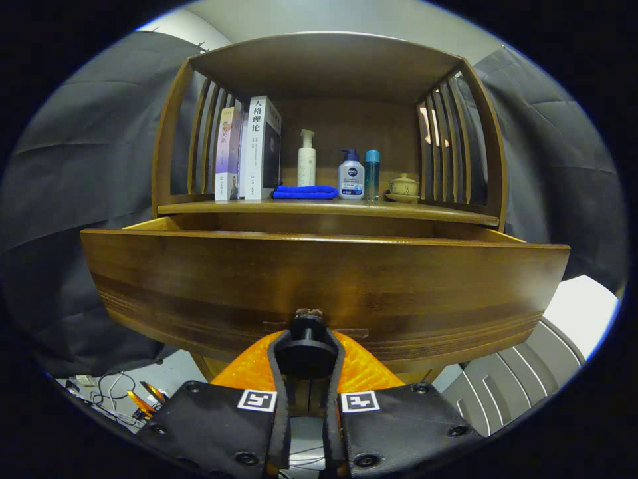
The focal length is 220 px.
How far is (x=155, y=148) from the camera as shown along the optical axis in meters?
0.246

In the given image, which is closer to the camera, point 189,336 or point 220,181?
point 189,336

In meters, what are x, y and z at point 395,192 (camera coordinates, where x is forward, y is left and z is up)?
(0.497, -0.187, 0.132)

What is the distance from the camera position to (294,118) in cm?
54.1

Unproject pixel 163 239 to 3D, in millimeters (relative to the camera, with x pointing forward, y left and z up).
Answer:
(132, 115, 2)

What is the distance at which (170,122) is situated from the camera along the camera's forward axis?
252 millimetres

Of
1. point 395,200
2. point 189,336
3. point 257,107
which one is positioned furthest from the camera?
point 395,200

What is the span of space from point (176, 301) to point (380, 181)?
1.861 ft

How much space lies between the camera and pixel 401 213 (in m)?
0.246

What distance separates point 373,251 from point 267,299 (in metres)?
0.078

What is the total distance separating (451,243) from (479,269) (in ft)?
0.131

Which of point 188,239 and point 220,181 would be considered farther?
point 220,181

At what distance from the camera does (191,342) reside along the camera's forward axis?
0.510 ft

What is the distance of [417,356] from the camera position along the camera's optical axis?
0.150m

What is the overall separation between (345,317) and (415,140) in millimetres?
617

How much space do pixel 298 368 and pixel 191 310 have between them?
0.337 ft

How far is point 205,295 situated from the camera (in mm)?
142

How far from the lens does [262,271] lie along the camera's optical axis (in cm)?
13.3

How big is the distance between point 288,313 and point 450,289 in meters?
0.119

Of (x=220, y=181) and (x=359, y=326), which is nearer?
(x=359, y=326)

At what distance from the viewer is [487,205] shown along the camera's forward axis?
0.258 metres

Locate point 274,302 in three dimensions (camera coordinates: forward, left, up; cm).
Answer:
(14.0, 3.0, -4.9)

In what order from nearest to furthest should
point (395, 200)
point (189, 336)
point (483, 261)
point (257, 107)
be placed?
point (483, 261) < point (189, 336) < point (257, 107) < point (395, 200)
